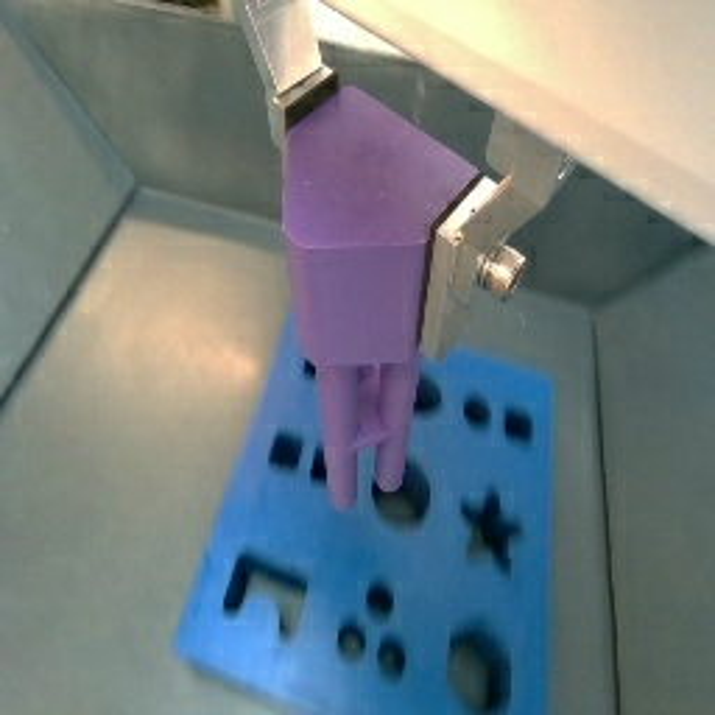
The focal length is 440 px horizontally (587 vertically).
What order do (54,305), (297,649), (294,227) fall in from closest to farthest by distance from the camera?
(294,227) < (297,649) < (54,305)

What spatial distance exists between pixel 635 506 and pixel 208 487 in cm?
34.3

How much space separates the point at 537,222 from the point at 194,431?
353 mm

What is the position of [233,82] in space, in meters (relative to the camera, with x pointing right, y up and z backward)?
(-0.110, 0.196, -0.411)

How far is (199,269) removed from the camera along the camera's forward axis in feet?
1.52

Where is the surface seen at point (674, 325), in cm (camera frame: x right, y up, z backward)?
(27.5, 2.0, -36.5)

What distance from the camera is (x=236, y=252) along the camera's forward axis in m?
0.48

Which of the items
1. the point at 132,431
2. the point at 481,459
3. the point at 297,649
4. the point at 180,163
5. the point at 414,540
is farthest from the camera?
the point at 180,163

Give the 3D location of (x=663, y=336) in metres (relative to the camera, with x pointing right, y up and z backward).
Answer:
(0.269, 0.013, -0.370)

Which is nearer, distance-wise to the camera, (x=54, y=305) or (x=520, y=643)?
(x=520, y=643)

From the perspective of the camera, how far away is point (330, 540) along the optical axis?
0.30m

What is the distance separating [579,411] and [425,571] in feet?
0.69

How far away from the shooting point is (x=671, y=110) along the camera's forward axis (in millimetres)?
59

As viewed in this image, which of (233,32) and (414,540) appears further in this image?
(233,32)

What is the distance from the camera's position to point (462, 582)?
0.941 ft

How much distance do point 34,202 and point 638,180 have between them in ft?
1.67

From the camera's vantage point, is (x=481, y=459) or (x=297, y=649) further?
(x=481, y=459)

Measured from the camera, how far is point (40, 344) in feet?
1.36

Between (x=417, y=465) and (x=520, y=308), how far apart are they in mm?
209

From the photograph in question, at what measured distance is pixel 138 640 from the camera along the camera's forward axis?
309mm

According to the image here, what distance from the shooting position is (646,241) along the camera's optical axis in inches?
15.45

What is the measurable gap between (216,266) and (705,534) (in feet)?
1.49

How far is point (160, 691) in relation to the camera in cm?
29.6
